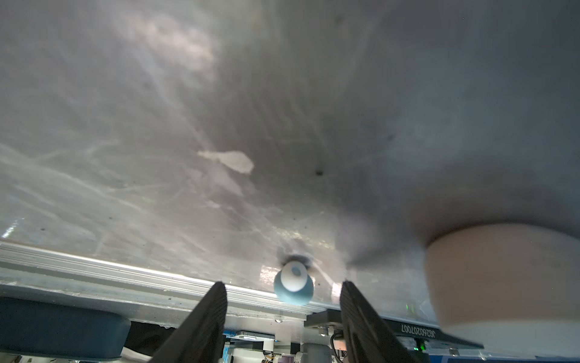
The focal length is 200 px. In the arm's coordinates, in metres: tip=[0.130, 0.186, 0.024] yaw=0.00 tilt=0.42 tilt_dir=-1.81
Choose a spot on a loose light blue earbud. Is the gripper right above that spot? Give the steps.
Loose light blue earbud: at (293, 285)
Going straight down, the gripper lands at: (281, 287)
Offset right in the image ≈ 0.006 m
Offset up in the image ≈ 0.003 m
Image right, in the arm's axes = (cos(yaw), sin(yaw)) = (cos(0.00), sin(0.00)) = (1.000, 0.000)
Image up, in the arm's axes = (-sin(yaw), cos(yaw)) = (0.000, 1.000)
Move = offset right · image right + offset up · image up = 0.006 · (1.000, 0.000) + 0.003 · (0.000, 1.000) = (0.006, 0.003) m
New position = tip + move = (0.130, 0.186) + (0.006, 0.003) = (0.136, 0.189) m
Distance to move = √(0.006² + 0.003²) = 0.007 m
Lined up (within 0.02 m)? 0.007 < 0.02, so yes
